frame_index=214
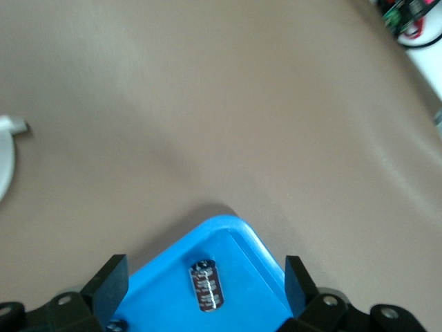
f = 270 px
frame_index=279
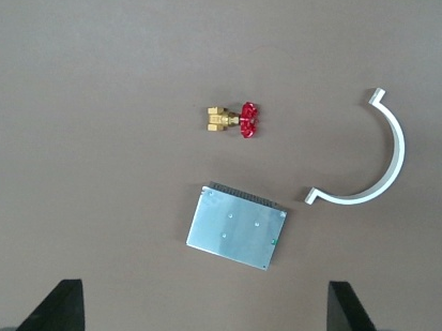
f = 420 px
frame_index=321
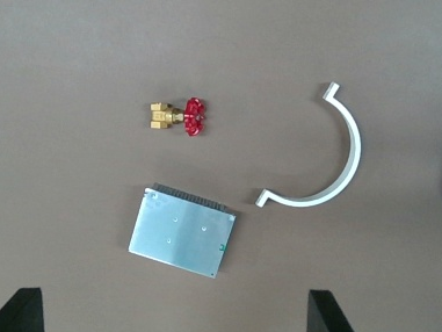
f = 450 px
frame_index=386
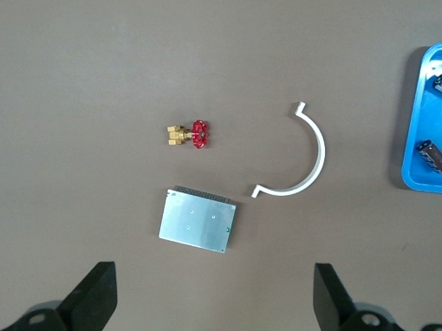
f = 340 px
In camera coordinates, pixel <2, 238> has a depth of 0.72m.
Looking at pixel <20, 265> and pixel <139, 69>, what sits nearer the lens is pixel <139, 69>.
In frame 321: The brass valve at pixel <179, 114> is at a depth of 0.61m.
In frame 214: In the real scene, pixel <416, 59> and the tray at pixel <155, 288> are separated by 0.41m, point to point.
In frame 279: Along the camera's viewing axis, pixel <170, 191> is 0.67m out.
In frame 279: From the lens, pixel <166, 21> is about 0.61m away.
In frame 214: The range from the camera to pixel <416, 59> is 0.32m.
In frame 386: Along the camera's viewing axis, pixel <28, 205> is 0.70m out.
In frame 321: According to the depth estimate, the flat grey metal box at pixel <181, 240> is 0.63m from the camera.
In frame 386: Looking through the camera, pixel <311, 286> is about 0.68m away.
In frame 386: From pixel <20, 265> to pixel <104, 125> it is 0.36m.
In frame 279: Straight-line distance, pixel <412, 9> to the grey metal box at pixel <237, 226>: 0.40m.
